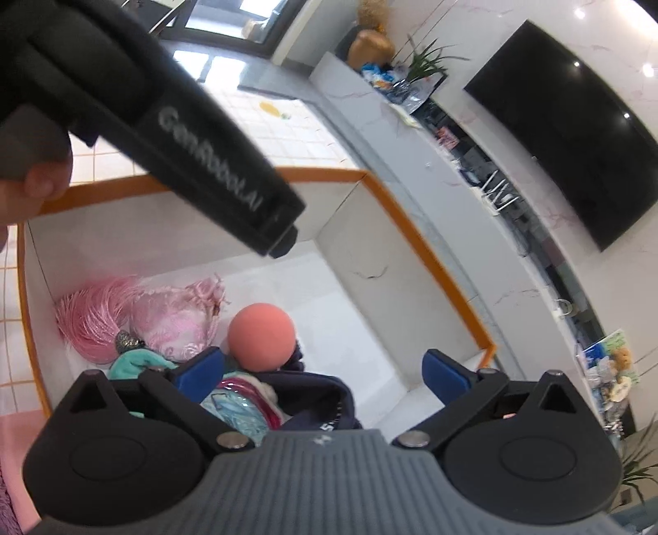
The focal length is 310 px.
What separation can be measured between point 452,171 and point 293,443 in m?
1.673

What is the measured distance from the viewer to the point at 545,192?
4.287 ft

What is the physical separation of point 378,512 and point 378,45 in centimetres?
230.3

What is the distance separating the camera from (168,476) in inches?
1.68

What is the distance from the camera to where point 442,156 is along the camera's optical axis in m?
1.502

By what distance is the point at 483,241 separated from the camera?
55.44 inches

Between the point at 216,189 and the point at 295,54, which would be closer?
the point at 216,189

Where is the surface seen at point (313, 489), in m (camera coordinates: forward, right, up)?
(0.044, -0.002, -0.037)

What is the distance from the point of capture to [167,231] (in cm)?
20.5

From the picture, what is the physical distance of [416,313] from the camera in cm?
28.9

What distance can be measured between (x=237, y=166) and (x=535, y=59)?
6.258 feet

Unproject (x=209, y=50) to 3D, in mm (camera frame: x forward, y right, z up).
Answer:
(1674, -834, 1648)

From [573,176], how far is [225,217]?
5.597 feet

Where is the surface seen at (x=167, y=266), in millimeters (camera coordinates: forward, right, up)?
(239, -134, 9)

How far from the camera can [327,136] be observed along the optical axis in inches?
21.96

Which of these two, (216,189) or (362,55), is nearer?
(216,189)

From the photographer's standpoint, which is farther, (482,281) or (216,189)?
(482,281)

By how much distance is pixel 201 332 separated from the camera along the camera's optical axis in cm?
20.7

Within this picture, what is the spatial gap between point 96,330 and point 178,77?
18.7 cm

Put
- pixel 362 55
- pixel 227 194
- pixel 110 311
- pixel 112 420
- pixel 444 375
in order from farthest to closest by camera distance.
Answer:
pixel 362 55, pixel 110 311, pixel 444 375, pixel 227 194, pixel 112 420

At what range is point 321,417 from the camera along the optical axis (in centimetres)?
19.1

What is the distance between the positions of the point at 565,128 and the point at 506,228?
0.661m

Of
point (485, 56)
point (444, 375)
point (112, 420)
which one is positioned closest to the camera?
point (112, 420)
